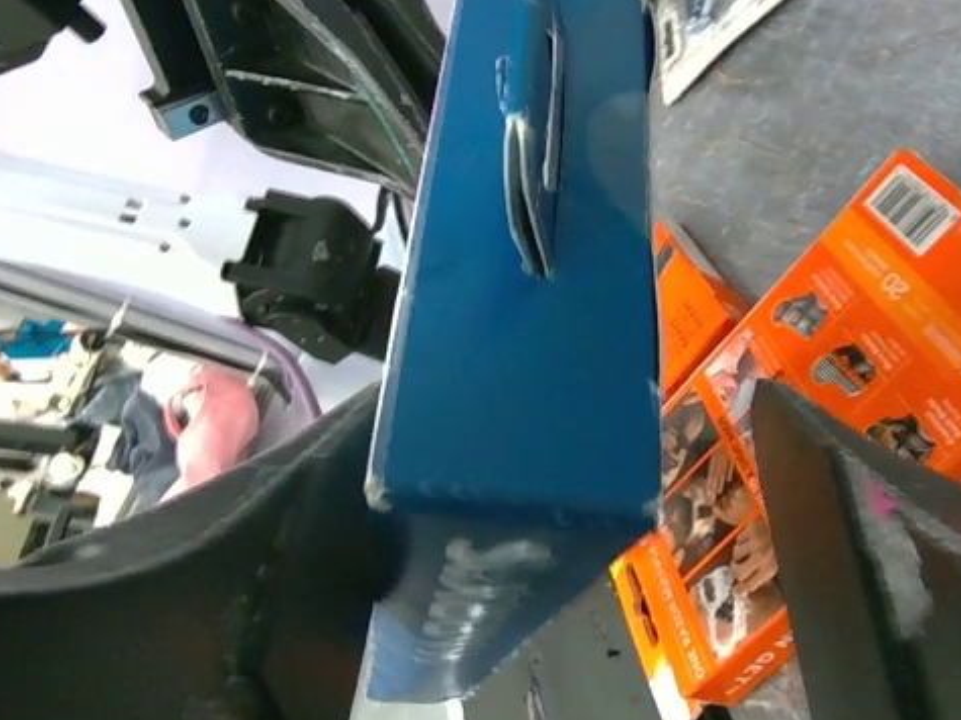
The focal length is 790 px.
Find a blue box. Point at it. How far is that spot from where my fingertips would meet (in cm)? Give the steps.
Where the fingertips would meet: pixel (579, 399), depth ≈ 14.9 cm
Blue box: pixel (514, 480), depth ≈ 8.7 cm
Forward = object depth − fingertip depth = 8.7 − 14.9 = -6.2 cm
Right of the fingertips ≈ -0.6 cm
Down from the fingertips ≈ 0.0 cm
Distance = √(forward² + right² + down²) = √((-6.2)² + (-0.6)² + 0.0²) = 6.2 cm
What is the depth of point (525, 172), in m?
0.10
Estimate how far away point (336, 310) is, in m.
0.47
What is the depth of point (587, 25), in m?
0.13
